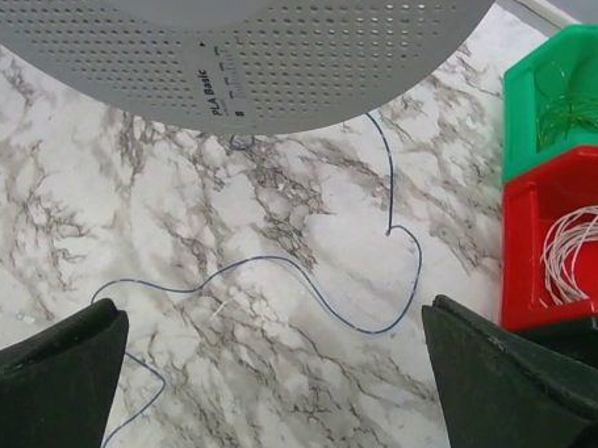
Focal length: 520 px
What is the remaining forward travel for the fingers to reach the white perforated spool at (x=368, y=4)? 68mm.
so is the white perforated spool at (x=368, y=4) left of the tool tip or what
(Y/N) N.
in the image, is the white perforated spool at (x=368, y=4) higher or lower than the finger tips Higher.
